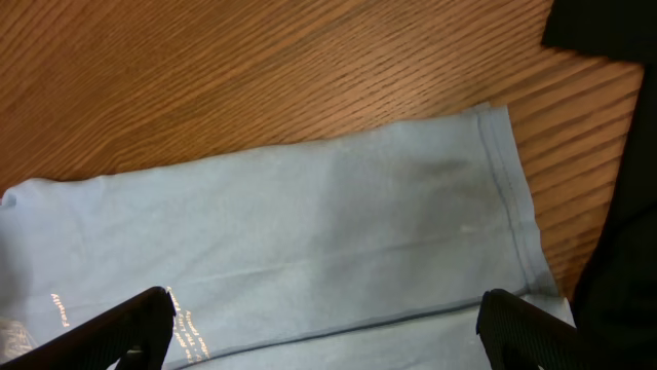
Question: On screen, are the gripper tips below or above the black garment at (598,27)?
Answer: below

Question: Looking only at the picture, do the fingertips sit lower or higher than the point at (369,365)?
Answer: higher

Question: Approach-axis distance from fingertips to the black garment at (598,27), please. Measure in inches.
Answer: 4.5

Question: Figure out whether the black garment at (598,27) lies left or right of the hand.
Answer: right

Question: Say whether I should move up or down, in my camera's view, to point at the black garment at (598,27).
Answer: up

